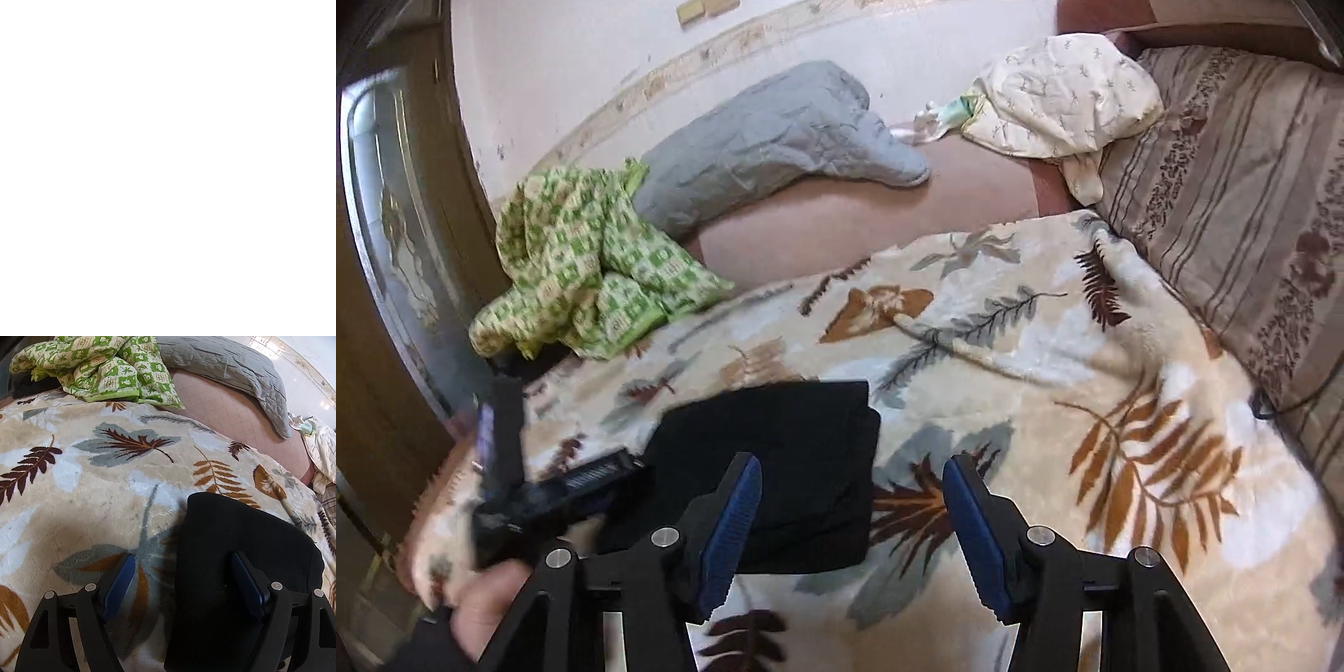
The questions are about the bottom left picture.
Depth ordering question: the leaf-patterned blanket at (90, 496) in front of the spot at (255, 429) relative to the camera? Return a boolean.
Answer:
True
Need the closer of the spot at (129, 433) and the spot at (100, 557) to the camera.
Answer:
The spot at (100, 557)
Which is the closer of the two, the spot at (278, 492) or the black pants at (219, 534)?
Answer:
The black pants at (219, 534)
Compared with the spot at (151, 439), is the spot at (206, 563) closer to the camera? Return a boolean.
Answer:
True
